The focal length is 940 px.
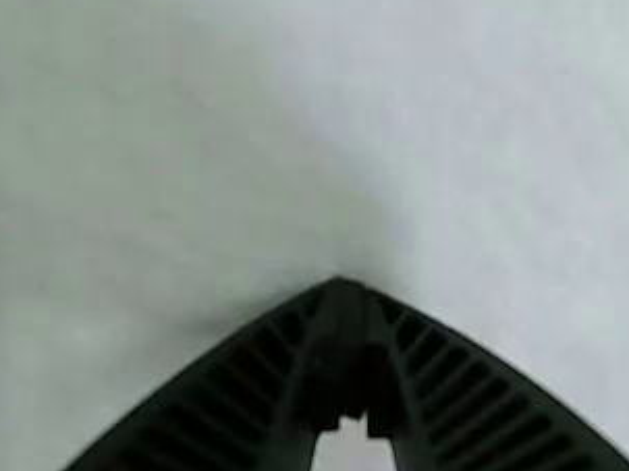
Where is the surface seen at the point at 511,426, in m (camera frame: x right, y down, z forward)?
(0.020, 0.020, 0.096)

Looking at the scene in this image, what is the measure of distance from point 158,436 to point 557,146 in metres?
0.056

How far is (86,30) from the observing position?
0.112 metres

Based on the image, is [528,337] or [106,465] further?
[528,337]

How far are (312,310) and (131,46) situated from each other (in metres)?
0.038

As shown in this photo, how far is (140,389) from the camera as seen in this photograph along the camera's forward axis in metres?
0.129

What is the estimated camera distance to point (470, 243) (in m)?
0.118

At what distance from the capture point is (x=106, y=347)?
128mm

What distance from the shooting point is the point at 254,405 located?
105 millimetres

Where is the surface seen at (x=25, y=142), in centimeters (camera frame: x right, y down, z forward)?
(-3.5, -1.1, 11.8)

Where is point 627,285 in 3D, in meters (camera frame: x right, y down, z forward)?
(0.040, 0.007, 0.118)

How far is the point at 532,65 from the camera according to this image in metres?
0.108

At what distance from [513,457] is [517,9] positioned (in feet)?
0.164

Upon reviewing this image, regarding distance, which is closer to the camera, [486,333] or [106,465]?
[106,465]

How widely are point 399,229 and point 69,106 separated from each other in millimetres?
43

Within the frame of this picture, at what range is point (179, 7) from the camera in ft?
0.360

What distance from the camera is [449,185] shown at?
0.115 m

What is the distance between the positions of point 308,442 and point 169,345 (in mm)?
26

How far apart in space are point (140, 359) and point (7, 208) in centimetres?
2.6

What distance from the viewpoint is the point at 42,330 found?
0.128 m
